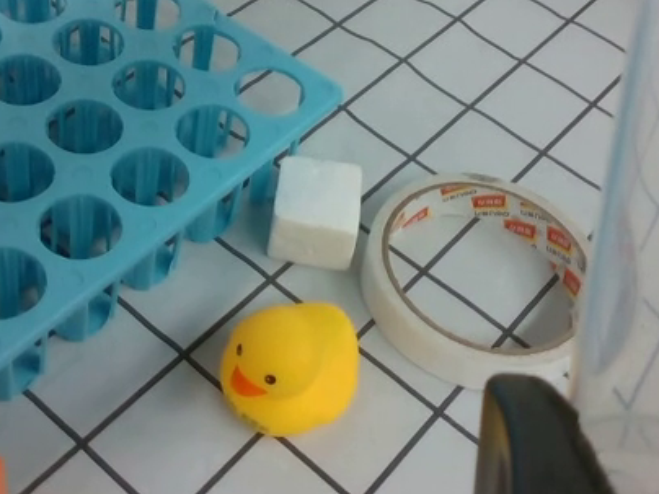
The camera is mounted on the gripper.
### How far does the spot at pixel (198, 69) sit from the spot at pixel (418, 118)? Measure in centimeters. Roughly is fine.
11

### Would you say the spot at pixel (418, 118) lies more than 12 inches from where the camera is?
yes

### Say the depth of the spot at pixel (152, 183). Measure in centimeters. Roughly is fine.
35

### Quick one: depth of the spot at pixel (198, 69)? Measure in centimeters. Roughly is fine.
40

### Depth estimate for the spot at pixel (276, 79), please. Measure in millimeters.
437

